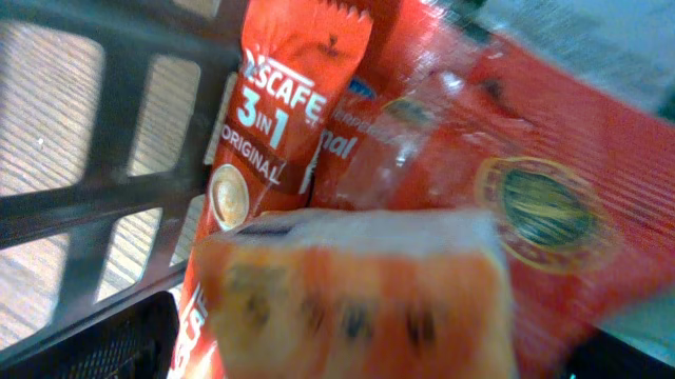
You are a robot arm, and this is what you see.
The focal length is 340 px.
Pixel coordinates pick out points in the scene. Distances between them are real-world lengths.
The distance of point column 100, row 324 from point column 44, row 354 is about 1.1 centimeters.
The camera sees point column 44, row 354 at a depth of 6.1 centimeters.
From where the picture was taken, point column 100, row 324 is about 7.2 centimeters away.
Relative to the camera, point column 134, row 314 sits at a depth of 8.0 centimeters.
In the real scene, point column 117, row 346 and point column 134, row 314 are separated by 0.8 centimeters, point to point.
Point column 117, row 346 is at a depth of 7.4 centimeters.
